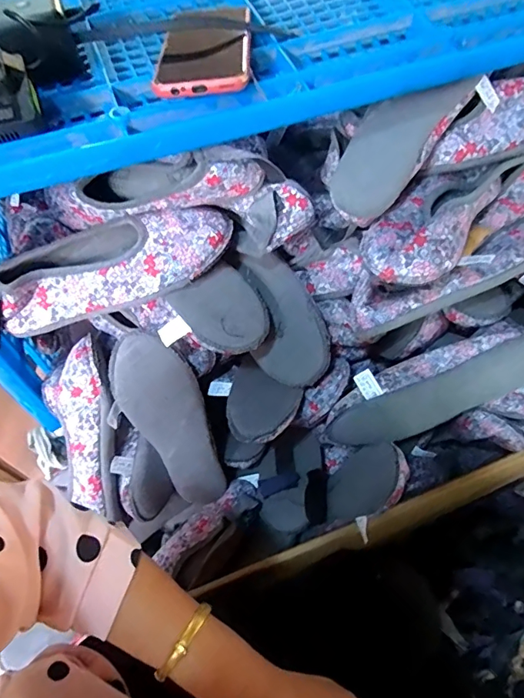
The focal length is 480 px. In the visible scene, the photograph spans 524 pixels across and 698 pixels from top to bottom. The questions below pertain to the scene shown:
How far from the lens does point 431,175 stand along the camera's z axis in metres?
0.527

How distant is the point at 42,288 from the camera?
0.489 metres

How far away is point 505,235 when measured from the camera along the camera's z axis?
1.824 feet

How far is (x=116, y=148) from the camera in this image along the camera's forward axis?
0.376 metres

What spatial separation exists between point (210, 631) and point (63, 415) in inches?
13.53

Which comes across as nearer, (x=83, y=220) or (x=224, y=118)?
(x=224, y=118)

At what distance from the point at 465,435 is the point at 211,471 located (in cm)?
33.5

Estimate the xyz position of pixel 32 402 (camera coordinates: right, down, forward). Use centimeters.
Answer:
(-27.9, 6.5, 57.8)

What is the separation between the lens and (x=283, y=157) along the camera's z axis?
26.11 inches

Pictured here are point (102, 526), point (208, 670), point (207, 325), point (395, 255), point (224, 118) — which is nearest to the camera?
point (208, 670)

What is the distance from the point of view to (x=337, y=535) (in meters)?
0.560

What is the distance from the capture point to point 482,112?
519 mm

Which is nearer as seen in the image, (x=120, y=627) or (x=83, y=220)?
(x=120, y=627)

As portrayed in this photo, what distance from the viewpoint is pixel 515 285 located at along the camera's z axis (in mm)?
615

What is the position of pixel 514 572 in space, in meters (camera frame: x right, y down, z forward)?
(0.428, 0.379, 0.790)

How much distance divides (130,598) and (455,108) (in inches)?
20.73

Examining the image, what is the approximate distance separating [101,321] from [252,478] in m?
0.296

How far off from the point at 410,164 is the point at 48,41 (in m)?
0.334

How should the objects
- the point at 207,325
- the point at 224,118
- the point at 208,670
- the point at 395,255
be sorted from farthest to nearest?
the point at 207,325
the point at 395,255
the point at 224,118
the point at 208,670

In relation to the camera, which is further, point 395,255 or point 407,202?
point 407,202

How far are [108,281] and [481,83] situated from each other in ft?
1.404

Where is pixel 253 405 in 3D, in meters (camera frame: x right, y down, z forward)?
(-0.010, 0.067, 0.560)

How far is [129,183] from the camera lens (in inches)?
20.17
